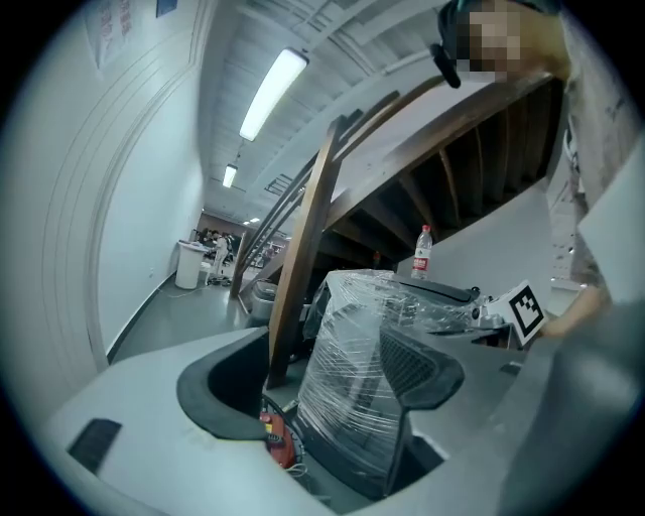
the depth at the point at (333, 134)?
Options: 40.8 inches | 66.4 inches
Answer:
40.8 inches
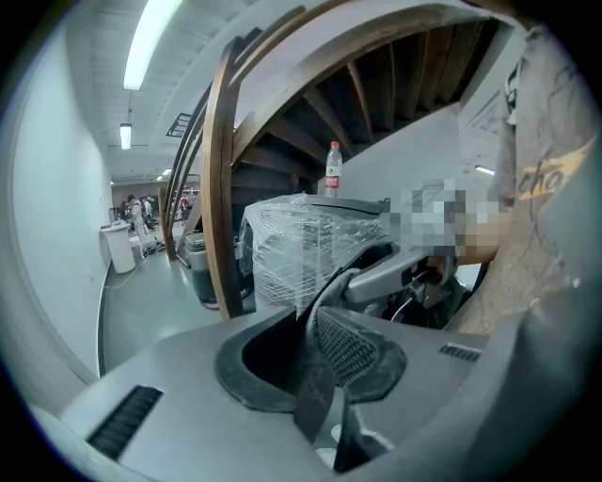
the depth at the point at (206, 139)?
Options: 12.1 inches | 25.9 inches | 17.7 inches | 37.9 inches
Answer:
25.9 inches
